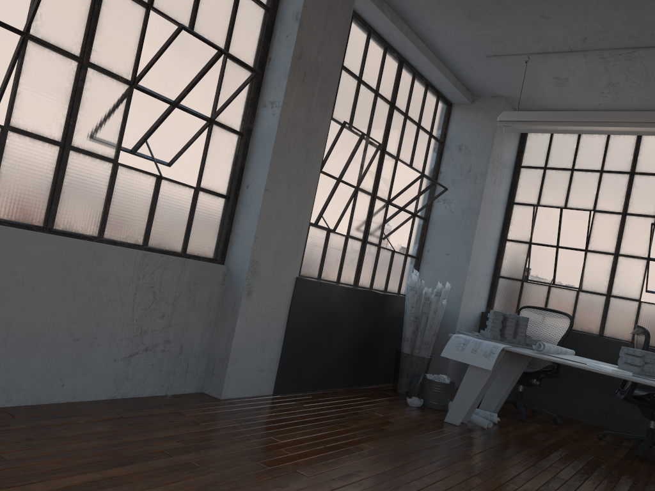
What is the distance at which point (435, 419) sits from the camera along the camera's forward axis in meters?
4.58

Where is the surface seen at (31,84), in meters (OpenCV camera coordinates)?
(-1.44, -0.86, 2.76)

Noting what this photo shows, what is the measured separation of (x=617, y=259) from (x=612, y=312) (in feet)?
1.88

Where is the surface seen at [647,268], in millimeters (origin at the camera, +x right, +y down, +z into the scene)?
(3388, 73, 6000)

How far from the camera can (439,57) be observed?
5.53 m

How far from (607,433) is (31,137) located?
5084 mm

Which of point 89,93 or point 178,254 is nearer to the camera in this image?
point 89,93

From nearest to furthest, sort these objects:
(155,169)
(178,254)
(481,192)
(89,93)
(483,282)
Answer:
(89,93) → (178,254) → (481,192) → (483,282) → (155,169)

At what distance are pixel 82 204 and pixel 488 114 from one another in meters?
4.62

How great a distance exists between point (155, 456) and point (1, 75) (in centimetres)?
195

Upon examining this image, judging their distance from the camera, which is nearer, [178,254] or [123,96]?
[123,96]

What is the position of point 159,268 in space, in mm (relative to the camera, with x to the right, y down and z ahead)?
(-1025, 46, 3460)

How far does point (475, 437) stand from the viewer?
423 cm

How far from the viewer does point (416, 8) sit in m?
4.67

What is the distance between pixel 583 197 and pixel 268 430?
187 inches

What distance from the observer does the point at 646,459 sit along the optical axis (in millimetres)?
4653

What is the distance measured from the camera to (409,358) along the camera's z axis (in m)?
5.33

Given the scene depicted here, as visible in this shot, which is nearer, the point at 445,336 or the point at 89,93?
the point at 89,93

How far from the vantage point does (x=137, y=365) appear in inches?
135

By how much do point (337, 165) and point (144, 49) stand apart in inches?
512

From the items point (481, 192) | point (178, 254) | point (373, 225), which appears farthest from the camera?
point (481, 192)

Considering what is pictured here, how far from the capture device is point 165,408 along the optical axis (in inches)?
132

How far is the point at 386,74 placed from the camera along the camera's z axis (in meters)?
5.33
